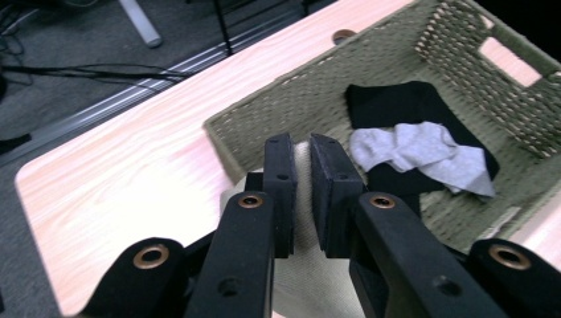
Which of the black garment near (x=410, y=102) and the woven basket near (x=263, y=106) is at the front, depth-wise?
Answer: woven basket
When you look at this photo, can you tell me which of the two, point (x=394, y=52) or the grey sock near (x=424, y=151), is positioned farther away from the camera that took it?
Answer: point (x=394, y=52)
So how far away from us is point (x=492, y=252) in this picture? Give it in centimeters.
Answer: 6
